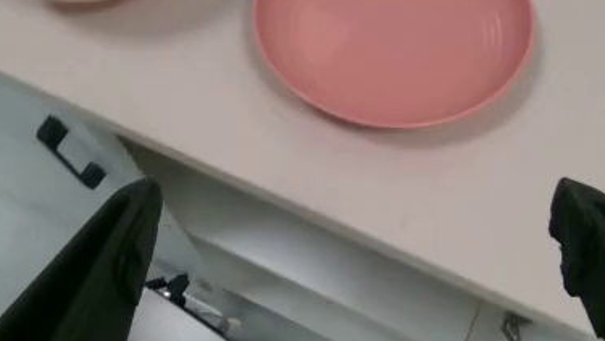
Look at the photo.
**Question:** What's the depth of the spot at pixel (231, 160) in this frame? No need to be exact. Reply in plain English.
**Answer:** The camera is separated from the spot at pixel (231, 160) by 30 centimetres.

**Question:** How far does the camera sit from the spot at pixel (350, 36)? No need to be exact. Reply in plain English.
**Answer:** From the viewpoint of this photo, the spot at pixel (350, 36) is 34 centimetres away.

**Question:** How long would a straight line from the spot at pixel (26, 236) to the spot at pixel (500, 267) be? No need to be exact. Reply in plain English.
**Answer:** Between the spot at pixel (26, 236) and the spot at pixel (500, 267), the distance is 111 centimetres.

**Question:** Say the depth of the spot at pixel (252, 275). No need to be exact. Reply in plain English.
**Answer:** In this image, the depth of the spot at pixel (252, 275) is roughly 90 centimetres.

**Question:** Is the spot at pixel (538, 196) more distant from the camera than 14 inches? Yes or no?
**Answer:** no

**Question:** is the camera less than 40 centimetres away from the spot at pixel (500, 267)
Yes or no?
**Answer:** yes

